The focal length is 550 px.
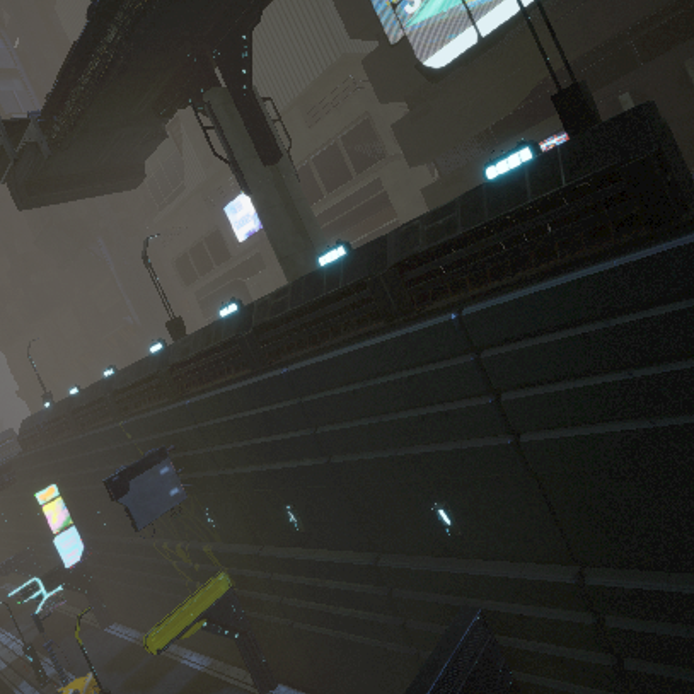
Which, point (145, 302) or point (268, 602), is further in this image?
point (145, 302)

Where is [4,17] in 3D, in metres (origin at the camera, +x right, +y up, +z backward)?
(-32.68, 31.41, -47.91)

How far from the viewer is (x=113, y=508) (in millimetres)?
29440

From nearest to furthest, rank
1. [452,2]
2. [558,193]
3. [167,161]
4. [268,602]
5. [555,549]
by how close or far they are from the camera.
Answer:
1. [558,193]
2. [555,549]
3. [452,2]
4. [268,602]
5. [167,161]

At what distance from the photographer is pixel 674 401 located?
30.3 ft

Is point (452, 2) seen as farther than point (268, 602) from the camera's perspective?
No

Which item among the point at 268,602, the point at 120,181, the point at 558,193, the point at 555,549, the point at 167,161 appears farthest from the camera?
the point at 167,161

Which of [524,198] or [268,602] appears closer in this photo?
[524,198]

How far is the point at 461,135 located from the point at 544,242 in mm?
12358

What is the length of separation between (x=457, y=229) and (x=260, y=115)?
9.81 meters

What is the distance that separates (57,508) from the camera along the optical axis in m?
32.8

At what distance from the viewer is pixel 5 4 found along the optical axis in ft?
153

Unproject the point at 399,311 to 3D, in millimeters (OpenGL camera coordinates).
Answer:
(1219, 899, -12764)

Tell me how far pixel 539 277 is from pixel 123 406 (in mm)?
20409

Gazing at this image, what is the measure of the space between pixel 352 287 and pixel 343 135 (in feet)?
62.7

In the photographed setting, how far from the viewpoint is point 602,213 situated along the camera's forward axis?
9.22 m

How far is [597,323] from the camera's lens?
9574 millimetres

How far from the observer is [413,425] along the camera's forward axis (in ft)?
43.2

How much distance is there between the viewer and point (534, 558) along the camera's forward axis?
12.7 m

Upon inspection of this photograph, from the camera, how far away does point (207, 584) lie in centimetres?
2238

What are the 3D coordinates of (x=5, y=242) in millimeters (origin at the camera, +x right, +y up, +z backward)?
(-37424, 11578, -57769)

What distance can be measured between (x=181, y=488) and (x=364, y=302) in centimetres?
1217

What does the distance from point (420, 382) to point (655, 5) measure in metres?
14.2
